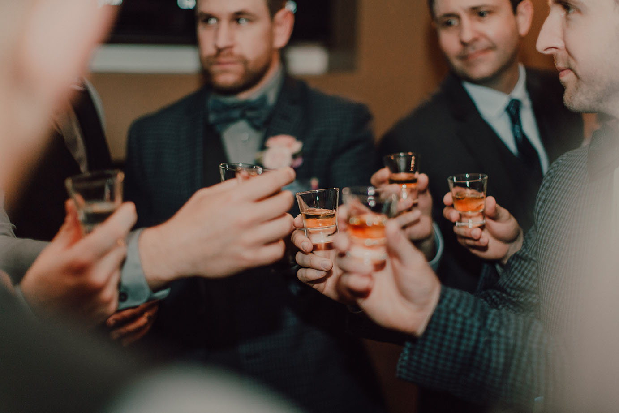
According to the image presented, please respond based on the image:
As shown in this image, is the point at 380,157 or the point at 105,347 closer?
the point at 105,347

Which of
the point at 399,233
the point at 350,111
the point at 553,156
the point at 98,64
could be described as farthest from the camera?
the point at 98,64

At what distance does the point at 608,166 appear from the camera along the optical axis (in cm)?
136

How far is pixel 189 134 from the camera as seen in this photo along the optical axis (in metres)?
2.33

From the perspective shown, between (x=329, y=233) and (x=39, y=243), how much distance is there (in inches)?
36.6

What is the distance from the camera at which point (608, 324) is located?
121cm

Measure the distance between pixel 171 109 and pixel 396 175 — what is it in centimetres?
146

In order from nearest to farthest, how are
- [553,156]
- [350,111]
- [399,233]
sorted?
[399,233]
[553,156]
[350,111]

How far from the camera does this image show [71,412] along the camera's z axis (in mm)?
1245

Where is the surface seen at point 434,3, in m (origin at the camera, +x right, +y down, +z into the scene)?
(0.69, -1.12, 2.28)

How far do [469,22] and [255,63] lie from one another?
3.93 feet

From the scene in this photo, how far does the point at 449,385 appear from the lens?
4.33 feet

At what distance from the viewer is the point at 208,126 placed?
2400 mm

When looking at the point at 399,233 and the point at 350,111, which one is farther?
the point at 350,111

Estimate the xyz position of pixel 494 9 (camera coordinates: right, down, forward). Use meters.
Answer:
(0.99, -1.05, 2.21)

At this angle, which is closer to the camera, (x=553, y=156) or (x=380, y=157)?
(x=553, y=156)

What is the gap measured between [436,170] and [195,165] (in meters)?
1.28

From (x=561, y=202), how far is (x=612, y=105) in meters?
0.35

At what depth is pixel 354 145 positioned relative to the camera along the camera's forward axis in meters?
2.42

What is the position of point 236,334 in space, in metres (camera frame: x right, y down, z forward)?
(-0.37, 0.64, 2.09)

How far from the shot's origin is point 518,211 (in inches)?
73.4

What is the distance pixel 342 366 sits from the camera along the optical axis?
7.26 feet

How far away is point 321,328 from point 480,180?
1.10 m
